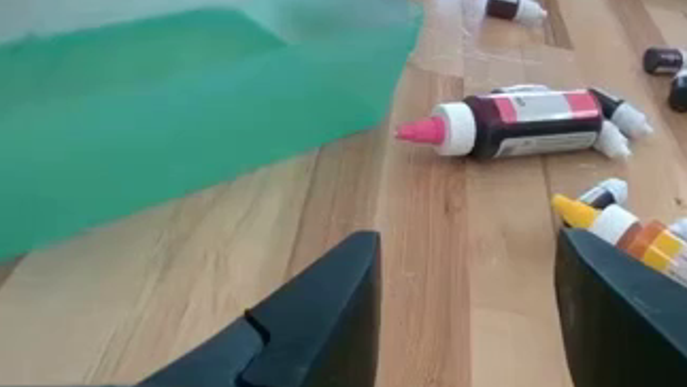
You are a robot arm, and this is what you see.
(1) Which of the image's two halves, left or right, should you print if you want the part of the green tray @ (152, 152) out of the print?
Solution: right
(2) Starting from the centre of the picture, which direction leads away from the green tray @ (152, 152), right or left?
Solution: right
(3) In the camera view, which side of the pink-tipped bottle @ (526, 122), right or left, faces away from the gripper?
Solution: right
